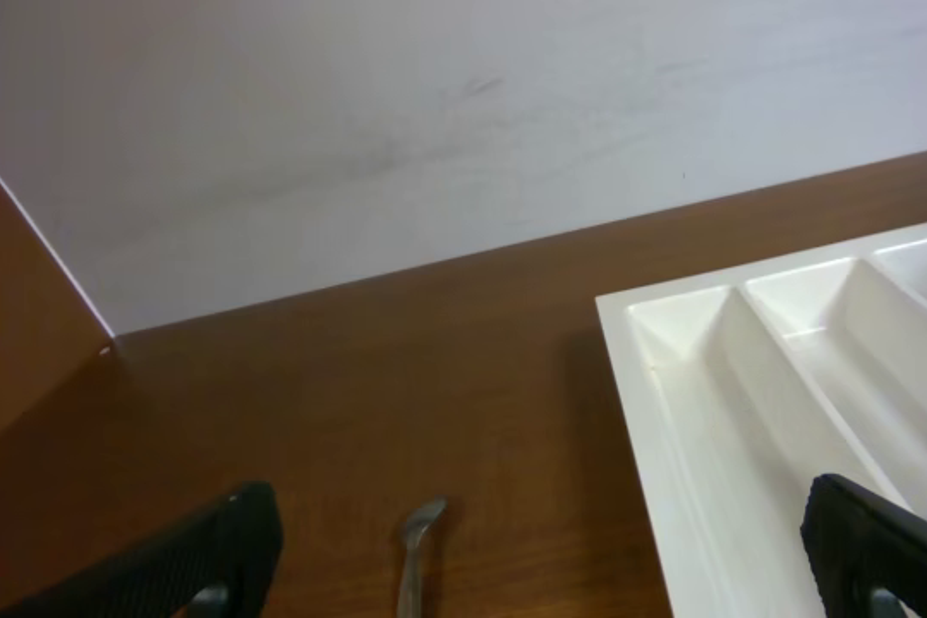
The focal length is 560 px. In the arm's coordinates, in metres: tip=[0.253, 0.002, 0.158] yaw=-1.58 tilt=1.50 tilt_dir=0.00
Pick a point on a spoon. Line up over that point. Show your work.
Spoon: at (431, 508)
Spot straight below the gripper: below the image
Gap right in the image ≈ -0.104 m
Gap up in the image ≈ 0.155 m
Image right, in the arm's axes = (cos(yaw), sin(yaw)) = (cos(-1.58), sin(-1.58)) = (-0.009, -1.000)
Image up, in the arm's axes = (-sin(yaw), cos(yaw)) = (1.000, -0.009)
Move = gap right × image right + gap up × image up = -0.104 × (-0.009, -1.000) + 0.155 × (1.000, -0.009) = (0.156, 0.103) m
Goal = tip + move = (0.253, 0.002) + (0.156, 0.103) = (0.409, 0.105) m
Distance to move = √(0.156² + 0.103²) = 0.187 m
Lined up already (within 0.02 m)? 0.187 ≥ 0.02, so no
